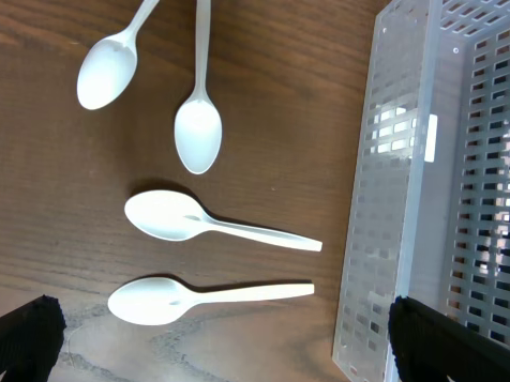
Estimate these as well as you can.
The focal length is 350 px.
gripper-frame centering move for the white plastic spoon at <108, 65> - Left: 0.09 metres; up: 0.04 metres.
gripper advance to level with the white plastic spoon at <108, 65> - 0.21 metres.
